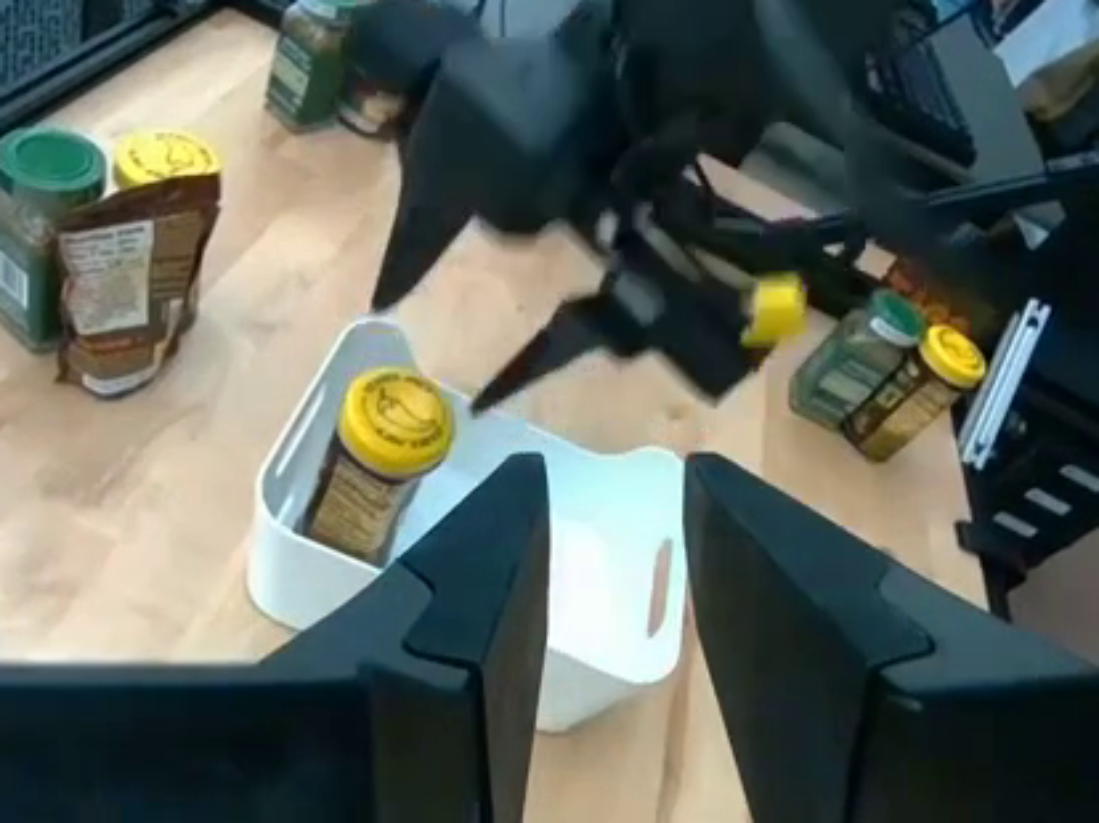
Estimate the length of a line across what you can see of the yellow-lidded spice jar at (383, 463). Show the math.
True size ≈ 3.9 cm
Edge pixels: (331, 446), (421, 476)
Size in pixels = √((421 − 331)² + (476 − 446)²) = 95 px
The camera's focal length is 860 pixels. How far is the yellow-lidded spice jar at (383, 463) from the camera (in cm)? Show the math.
Depth = focal length × true size / size in pixels = 860 × 3.9 / 95 = 35.3 cm
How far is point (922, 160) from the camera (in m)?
0.99
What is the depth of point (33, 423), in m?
0.41
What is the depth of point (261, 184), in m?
0.59
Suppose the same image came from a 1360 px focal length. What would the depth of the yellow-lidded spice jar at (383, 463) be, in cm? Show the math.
Depth = focal length × true size / size in pixels = 1360 × 3.9 / 95 = 55.8 cm
